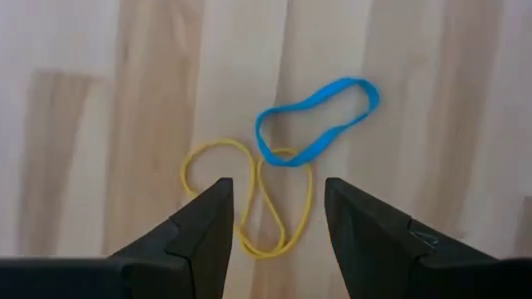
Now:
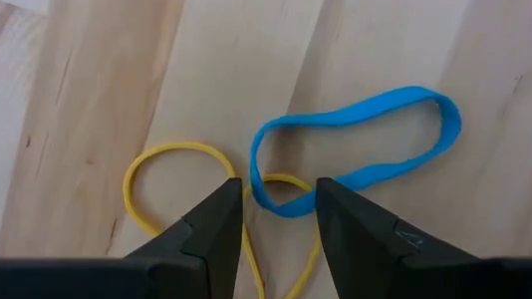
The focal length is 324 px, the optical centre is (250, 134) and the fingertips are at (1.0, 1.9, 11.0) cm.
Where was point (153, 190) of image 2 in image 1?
[200, 175]
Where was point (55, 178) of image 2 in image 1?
[134, 182]
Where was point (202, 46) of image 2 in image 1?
[215, 79]
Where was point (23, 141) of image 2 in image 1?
[110, 162]
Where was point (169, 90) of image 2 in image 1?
[199, 111]
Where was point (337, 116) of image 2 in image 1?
[304, 102]
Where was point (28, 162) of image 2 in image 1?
[115, 177]
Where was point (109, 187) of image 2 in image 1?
[172, 180]
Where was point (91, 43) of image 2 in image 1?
[145, 93]
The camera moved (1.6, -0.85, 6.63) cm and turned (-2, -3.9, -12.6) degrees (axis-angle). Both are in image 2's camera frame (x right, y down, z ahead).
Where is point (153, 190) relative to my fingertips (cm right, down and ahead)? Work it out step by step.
Match in image 1: (200, 175)
Lens distortion: small
Corrected for the turn = (200, 175) rotated by (2, 3.9, 12.6) degrees = (216, 154)
Parallax in x = 216 − 153 = 63 px
Pixels from centre = 216 − 250 = -34 px
Depth = (focal length × move right − pixels from centre × move ahead) / parallax = (324 × 1.6 − (-34) × 6.63) / 63 = (518.4 − (-225.42)) / 63 = 743.82 / 63 = 11.8 cm
Right of the camera = (x − centre x) × depth / focal length = (153 − 250) × 11.8 / 324 = -3.5 cm
Down from the camera = (y − centre y) × depth / focal length = (190 − 134) × 11.8 / 324 = 2.0 cm
Offset = (right, down, depth) − fingertips = (-3.5, 2.0, 11.8) − (1.0, 1.9, 11.0) = (-4.5, 0.1, 0.8) cm
Is that point where the fingertips would close? maybe
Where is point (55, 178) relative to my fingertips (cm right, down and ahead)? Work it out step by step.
Match in image 1: (134, 182)
Lens distortion: small
Corrected for the turn = (134, 182) rotated by (2, 3.9, 12.6) degrees = (152, 146)
Parallax in x = 152 − 55 = 97 px
Pixels from centre = 152 − 250 = -98 px
Depth = (focal length × move right − pixels from centre × move ahead) / parallax = (324 × 1.6 − (-98) × 6.63) / 97 = (518.4 − (-649.74)) / 97 = 1168.14 / 97 = 12.0 cm
Right of the camera = (x − centre x) × depth / focal length = (55 − 250) × 12.0 / 324 = -7.2 cm
Down from the camera = (y − centre y) × depth / focal length = (178 − 134) × 12.0 / 324 = 1.6 cm
Offset = (right, down, depth) − fingertips = (-7.2, 1.6, 12.0) − (1.0, 1.9, 11.0) = (-8.2, -0.3, 1.0) cm
Is that point where the fingertips would close? no
